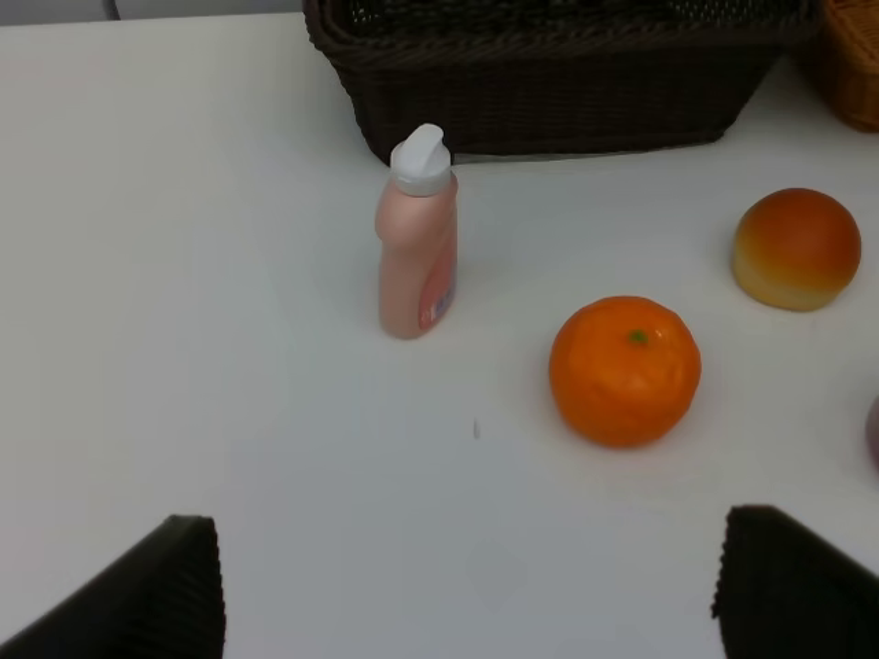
The orange at x=624, y=360 measures 6.9 cm across.
